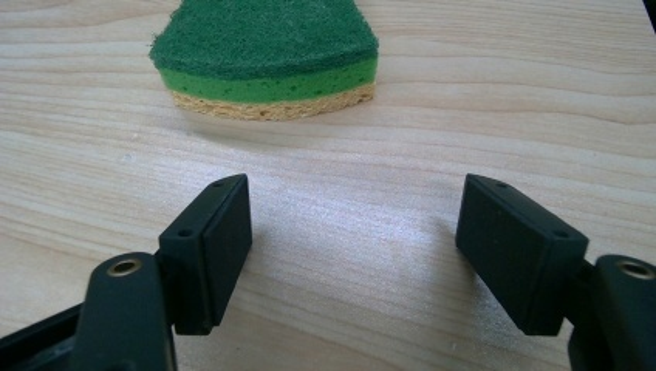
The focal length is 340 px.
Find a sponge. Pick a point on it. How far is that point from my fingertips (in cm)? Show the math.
Where the fingertips would meet: pixel (354, 204), depth ~ 11.2 cm
Sponge: pixel (266, 59), depth ~ 10.9 cm
Forward = object depth - fingertip depth = 10.9 - 11.2 = -0.3 cm
Right of the fingertips ~ -2.9 cm
Down from the fingertips ~ -4.8 cm
Total distance = sqrt(forward**2 + right**2 + down**2) = sqrt((-0.3)**2 + (-2.9)**2 + (-4.8)**2) = 5.6 cm
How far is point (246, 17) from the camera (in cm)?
11.7
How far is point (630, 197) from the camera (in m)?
0.12
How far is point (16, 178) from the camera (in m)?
0.12
